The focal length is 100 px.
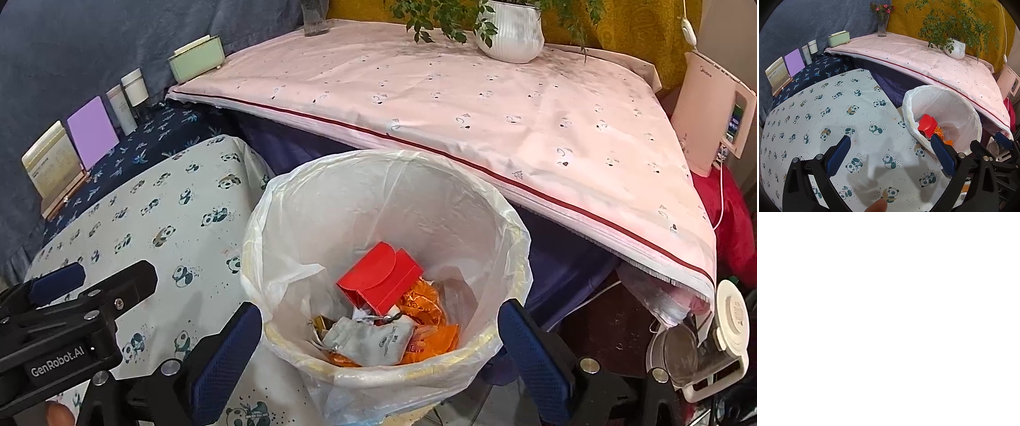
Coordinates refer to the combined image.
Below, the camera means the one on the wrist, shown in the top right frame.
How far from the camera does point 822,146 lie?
0.186 metres

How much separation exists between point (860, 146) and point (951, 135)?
34.7cm

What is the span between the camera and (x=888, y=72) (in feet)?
2.039

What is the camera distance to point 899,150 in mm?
190

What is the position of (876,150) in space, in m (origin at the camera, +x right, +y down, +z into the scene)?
(-0.028, 0.091, 0.192)

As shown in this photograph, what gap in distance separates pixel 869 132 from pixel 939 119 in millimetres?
320

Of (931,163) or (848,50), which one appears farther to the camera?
(848,50)

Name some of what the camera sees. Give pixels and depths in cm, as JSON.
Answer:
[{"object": "red box", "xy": [927, 125], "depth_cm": 36.5}, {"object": "panda-print table", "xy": [824, 106], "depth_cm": 26.9}, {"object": "bin", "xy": [946, 104], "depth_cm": 34.3}]

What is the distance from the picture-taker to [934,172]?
15.5cm

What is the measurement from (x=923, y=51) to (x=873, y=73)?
379mm

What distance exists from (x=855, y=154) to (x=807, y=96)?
32.0 centimetres

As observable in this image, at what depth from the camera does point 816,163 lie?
53mm

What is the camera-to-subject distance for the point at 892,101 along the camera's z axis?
774 mm

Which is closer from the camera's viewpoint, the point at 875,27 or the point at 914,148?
the point at 914,148

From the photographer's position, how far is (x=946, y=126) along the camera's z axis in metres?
0.370

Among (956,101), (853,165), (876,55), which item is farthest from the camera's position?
(876,55)

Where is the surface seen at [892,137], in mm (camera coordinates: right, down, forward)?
(6, 68, 211)

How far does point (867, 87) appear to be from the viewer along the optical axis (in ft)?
1.067
